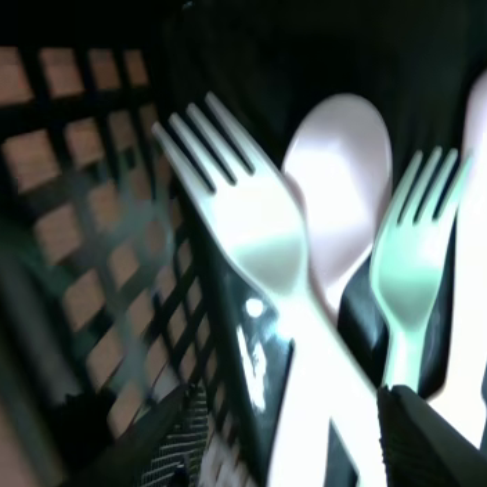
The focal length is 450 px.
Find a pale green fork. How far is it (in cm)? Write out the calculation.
Location: (408, 260)
Opposite edges: (373, 256), (441, 272)
Apparent size = √((441 − 373)² + (272 − 256)²) = 70 px
Actual size ≈ 2.2 cm
Distance = focal length × actual size / apparent size = 450 × 2.2 / 70 = 14.1 cm
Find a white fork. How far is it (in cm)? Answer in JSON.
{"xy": [248, 209], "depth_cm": 12.5}
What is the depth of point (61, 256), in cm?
7.1
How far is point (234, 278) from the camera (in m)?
0.140
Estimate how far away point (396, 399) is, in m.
0.084
